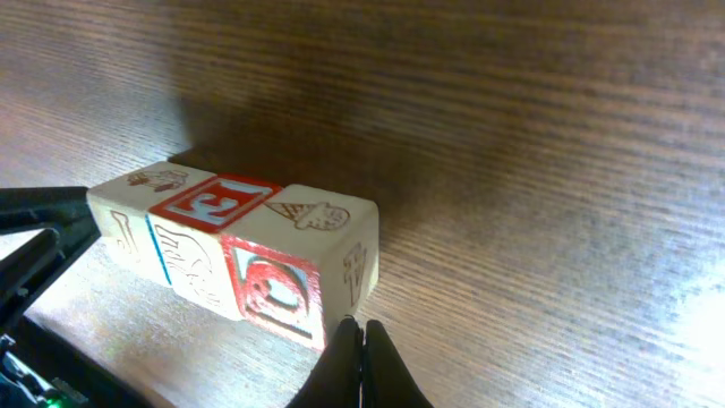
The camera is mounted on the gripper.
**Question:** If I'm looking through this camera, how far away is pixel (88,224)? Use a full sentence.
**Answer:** The z-distance from the camera to pixel (88,224) is 125 millimeters.

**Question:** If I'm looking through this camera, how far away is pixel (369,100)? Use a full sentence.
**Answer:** The z-distance from the camera to pixel (369,100) is 89 millimeters.

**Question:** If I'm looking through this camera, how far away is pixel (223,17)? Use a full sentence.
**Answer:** The z-distance from the camera to pixel (223,17) is 99 millimeters.

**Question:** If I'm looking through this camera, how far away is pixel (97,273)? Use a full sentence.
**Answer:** The z-distance from the camera to pixel (97,273) is 229 millimeters.

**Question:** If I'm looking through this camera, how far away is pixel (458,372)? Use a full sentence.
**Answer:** The z-distance from the camera to pixel (458,372) is 117 millimeters.

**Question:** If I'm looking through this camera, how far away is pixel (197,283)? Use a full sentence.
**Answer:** The z-distance from the camera to pixel (197,283) is 103 millimeters.

